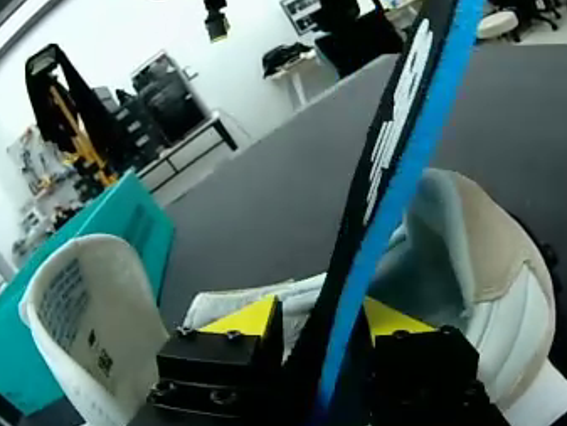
The depth of the spot at pixel x=261, y=170 is 2.2ft.
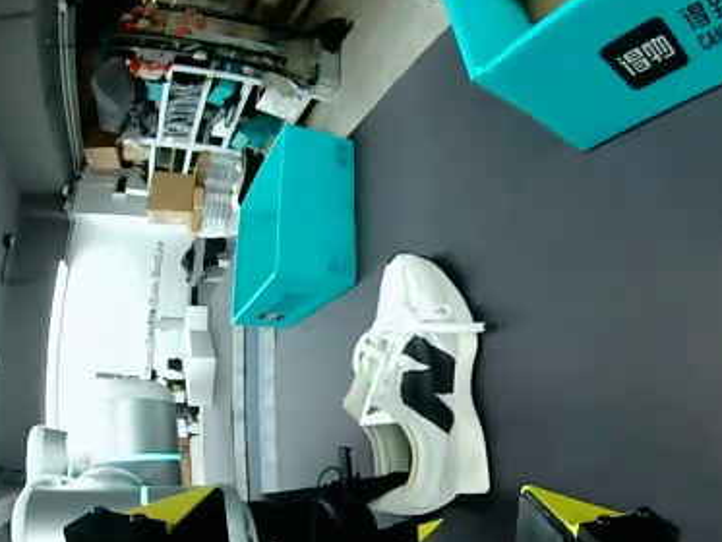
The depth of the spot at pixel x=270, y=80 is 10.3ft.
